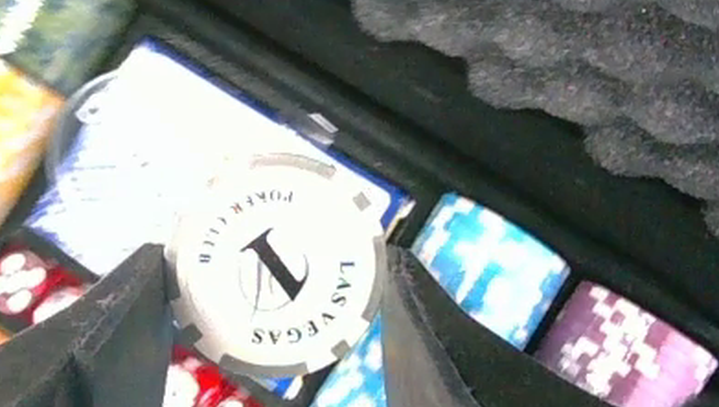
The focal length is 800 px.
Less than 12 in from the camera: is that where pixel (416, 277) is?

yes

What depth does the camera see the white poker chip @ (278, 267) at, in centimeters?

Somewhere near 13.8 cm.

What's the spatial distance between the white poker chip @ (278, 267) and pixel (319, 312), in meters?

Roughly 0.011 m.

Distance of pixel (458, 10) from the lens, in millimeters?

It's roughly 189 mm from the lens.

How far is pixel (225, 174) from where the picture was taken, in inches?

Pixel (225, 174) sits about 5.4 in away.

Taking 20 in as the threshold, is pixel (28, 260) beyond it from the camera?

no

